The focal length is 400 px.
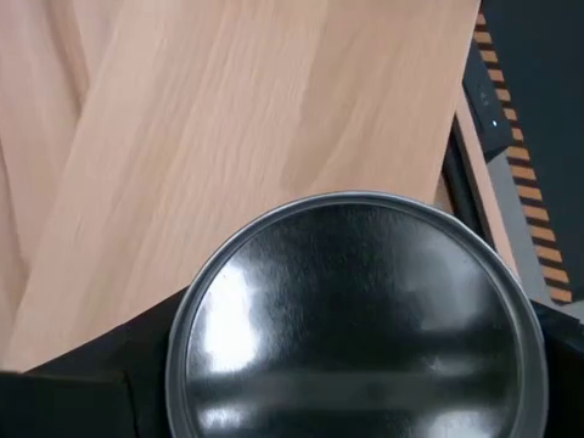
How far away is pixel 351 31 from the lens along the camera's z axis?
22.2 cm

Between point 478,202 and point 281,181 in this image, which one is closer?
point 281,181

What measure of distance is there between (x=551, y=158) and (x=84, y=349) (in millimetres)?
1295

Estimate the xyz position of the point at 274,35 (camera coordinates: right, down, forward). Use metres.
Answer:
(-0.010, -0.104, 0.224)

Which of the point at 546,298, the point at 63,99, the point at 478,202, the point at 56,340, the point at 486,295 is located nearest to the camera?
the point at 486,295

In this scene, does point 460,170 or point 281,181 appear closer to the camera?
point 281,181

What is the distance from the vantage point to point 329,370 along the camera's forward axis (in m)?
0.077

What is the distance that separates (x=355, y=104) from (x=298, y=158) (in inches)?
1.74

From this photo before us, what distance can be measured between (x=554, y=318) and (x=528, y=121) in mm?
1235

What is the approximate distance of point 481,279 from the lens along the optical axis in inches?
2.92

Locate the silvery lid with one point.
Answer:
[358,324]

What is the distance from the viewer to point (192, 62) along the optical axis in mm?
224

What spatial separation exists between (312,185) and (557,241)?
1.124 m

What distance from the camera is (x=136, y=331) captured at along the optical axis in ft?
0.232

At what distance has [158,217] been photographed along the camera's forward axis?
0.706 ft

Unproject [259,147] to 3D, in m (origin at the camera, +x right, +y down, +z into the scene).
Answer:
(-0.017, -0.039, 0.217)

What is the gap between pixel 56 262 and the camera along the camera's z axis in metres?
0.215

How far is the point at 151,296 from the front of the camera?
0.211 meters
